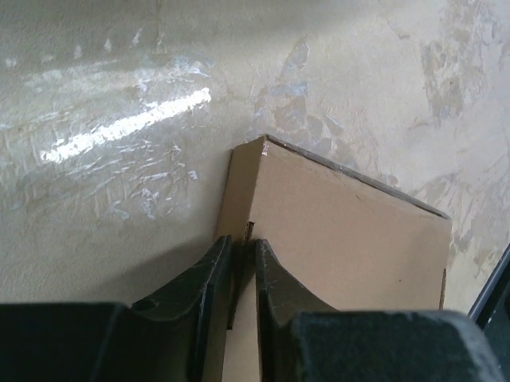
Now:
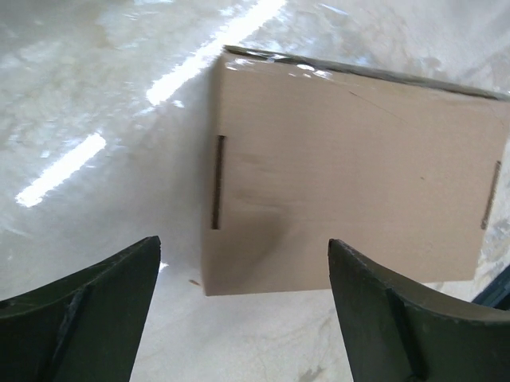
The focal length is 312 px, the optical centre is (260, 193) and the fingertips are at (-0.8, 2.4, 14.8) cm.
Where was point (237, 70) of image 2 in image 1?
[272, 158]
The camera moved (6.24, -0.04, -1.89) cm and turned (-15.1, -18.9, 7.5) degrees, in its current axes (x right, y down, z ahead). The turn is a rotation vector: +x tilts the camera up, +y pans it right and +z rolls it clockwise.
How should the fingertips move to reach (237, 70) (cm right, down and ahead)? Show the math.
In image 1: (272, 158)
Lens distortion: small
Without the rotation = (272, 158) rotated by (15.1, 18.9, -7.5) degrees = (374, 55)
Disparity in x = 374 - 237 = 137 px
Pixels from centre = 374 - 260 = 114 px
Depth = (focal length · move right - pixels from centre · move ahead) / disparity = (312 · 6.24 - 114 · (-1.89)) / 137 = (1946.88 - (-215.46)) / 137 = 2162.34 / 137 = 15.8 cm
Right of the camera = (x - centre x) · depth / focal length = (237 - 260) · 15.8 / 312 = -1.2 cm
Down from the camera = (y - centre y) · depth / focal length = (70 - 193) · 15.8 / 312 = -6.2 cm
Offset = (right, down, depth) - fingertips = (-1.2, -6.2, 15.8) - (-0.8, 2.4, 14.8) = (-0.4, -8.6, 1.0) cm
Between the fingers? no
